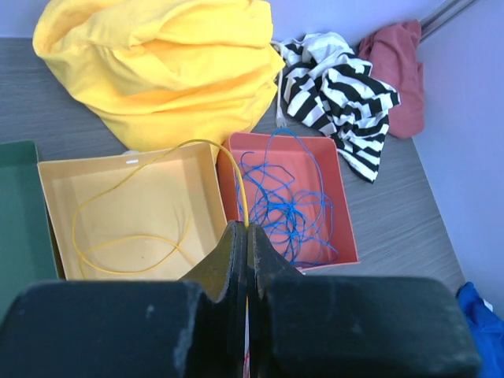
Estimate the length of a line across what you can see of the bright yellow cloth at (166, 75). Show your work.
Actual size ≈ 27.8 cm
Opposite edges: (55, 75), (275, 75)
Size in pixels = 275 − 55 = 220 px
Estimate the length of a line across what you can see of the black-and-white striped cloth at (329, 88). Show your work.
Actual size ≈ 26.9 cm
Opposite edges: (279, 44), (385, 136)
Size in pixels = √((385 − 279)² + (136 − 44)²) = 140 px
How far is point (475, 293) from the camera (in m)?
0.610
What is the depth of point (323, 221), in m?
0.511
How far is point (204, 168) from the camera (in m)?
0.413
